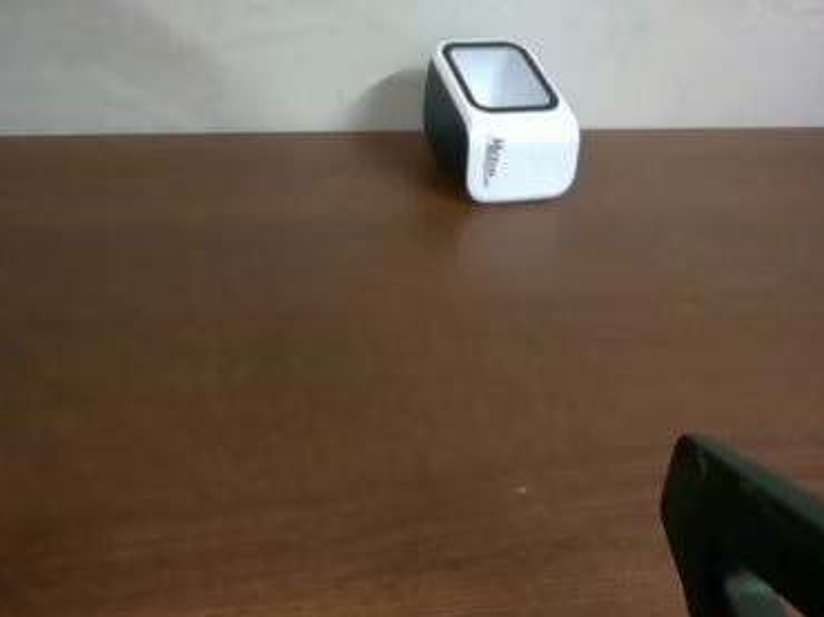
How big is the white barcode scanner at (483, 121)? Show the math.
Physical size ≈ 12.0 cm
Opposite edges: (424, 121), (575, 121)
Size in the image = 575 − 424 = 151 px
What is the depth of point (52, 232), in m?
0.48
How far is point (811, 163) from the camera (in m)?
0.65
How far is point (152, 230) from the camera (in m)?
0.49
